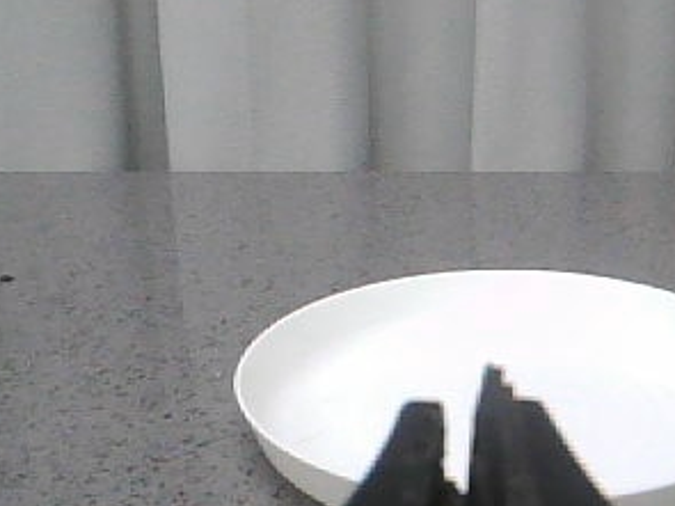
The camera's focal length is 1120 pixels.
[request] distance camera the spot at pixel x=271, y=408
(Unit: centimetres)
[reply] Roughly 38.3 cm.
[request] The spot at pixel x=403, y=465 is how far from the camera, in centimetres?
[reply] Roughly 10.7 cm.
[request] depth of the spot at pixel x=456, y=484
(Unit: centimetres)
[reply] Roughly 12.0 cm.
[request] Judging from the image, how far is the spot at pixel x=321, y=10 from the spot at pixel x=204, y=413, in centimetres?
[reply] Roughly 36.1 cm.
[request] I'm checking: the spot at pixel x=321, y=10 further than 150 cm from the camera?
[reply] No.
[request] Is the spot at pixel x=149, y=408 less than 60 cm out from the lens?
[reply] Yes.
